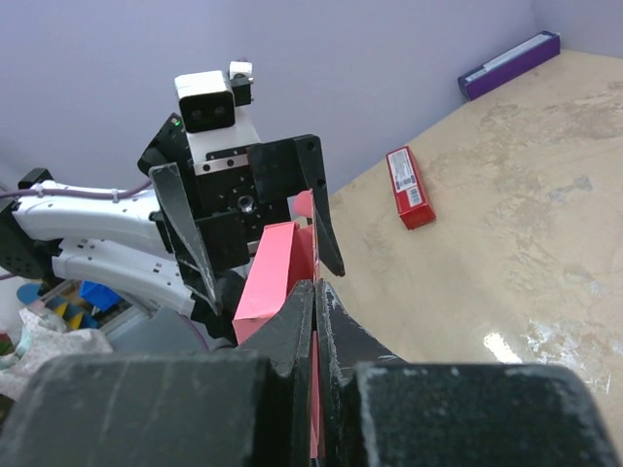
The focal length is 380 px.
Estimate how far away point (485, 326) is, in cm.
46.4
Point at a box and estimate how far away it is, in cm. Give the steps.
Location: (416, 213)
Edges: (394, 193), (422, 182)
Apparent size = sqrt((422 - 394)^2 + (193 - 182)^2) = 30 px
Actual size: about 5.0 cm
Distance = focal length * actual size / apparent size = 380 * 5.0 / 30 = 63.3 cm
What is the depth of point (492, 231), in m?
0.55
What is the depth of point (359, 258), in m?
0.66
